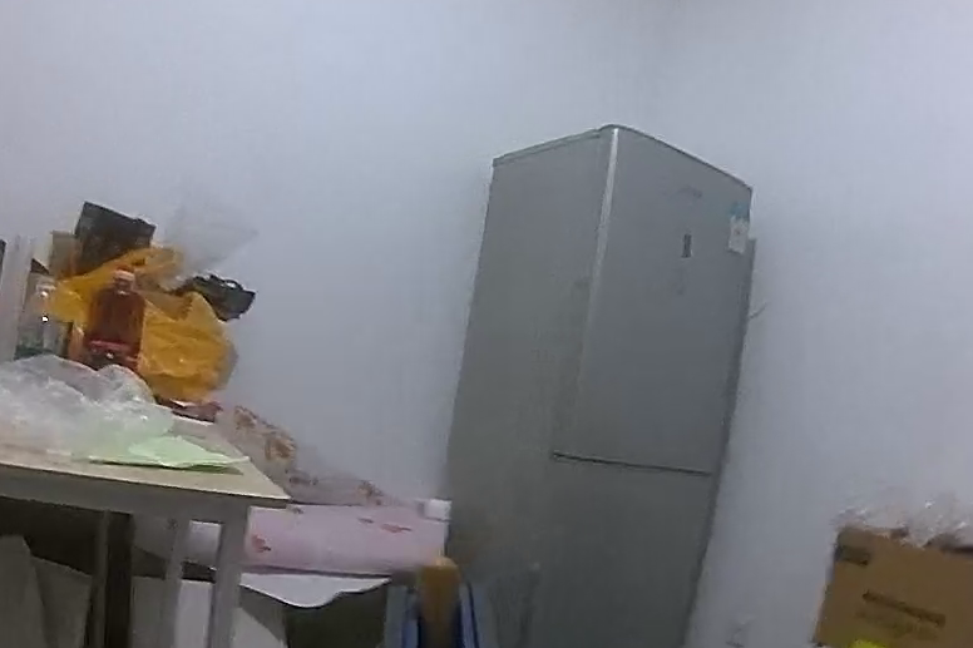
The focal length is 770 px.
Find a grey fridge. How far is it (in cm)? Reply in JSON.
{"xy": [615, 252], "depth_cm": 188.3}
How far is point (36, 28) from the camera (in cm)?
174.4
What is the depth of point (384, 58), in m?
2.177
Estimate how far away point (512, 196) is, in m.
2.229
